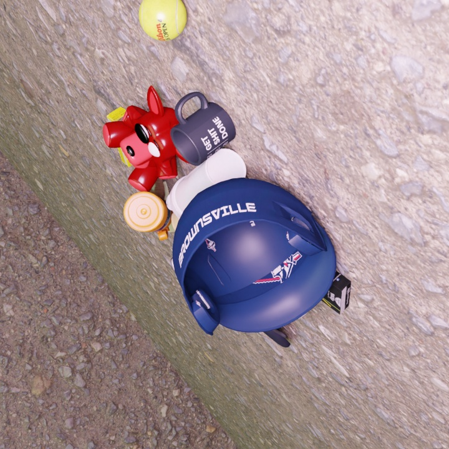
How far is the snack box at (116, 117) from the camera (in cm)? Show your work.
Edge pixels: (120, 107), (127, 167)
Actual span across the line of sight ≈ 13.3 cm
Span in pixels = √((127 - 120)² + (167 - 107)²) = 60 px
Focal length ≈ 570 px
Depth = focal length × actual span / span in pixels = 570 × 13.3 / 60 = 126.3 cm
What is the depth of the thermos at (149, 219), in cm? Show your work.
Edge pixels: (129, 197), (167, 239)
Actual span across the line of sight ≈ 11.6 cm
Span in pixels = √((167 - 129)² + (239 - 197)²) = 57 px
Depth = focal length × actual span / span in pixels = 570 × 11.6 / 57 = 116.0 cm
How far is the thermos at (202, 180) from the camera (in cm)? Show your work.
Edge pixels: (166, 204), (242, 158)
Actual span across the line of sight ≈ 16.0 cm
Span in pixels = √((242 - 166)² + (204 - 158)²) = 89 px
Depth = focal length × actual span / span in pixels = 570 × 16.0 / 89 = 102.5 cm
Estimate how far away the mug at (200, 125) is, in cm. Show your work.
Edge pixels: (180, 99), (218, 149)
Actual span across the line of sight ≈ 10.0 cm
Span in pixels = √((218 - 180)² + (149 - 99)²) = 63 px
Depth = focal length × actual span / span in pixels = 570 × 10.0 / 63 = 90.5 cm
